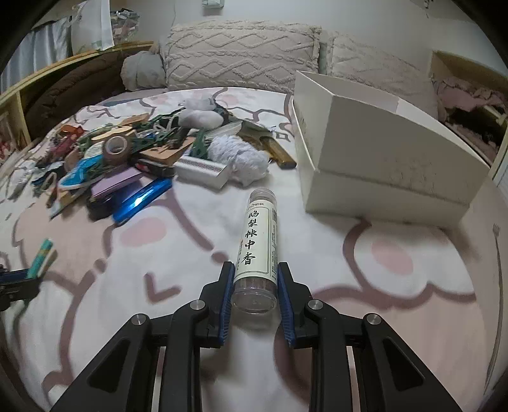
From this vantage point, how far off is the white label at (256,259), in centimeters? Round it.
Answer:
about 11 centimeters
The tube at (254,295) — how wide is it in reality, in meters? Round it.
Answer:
about 0.02 meters
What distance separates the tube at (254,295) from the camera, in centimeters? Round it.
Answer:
about 9 centimeters
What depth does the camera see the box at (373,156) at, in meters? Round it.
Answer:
about 0.14 meters
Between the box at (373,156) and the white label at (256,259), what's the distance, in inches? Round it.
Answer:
about 5 inches
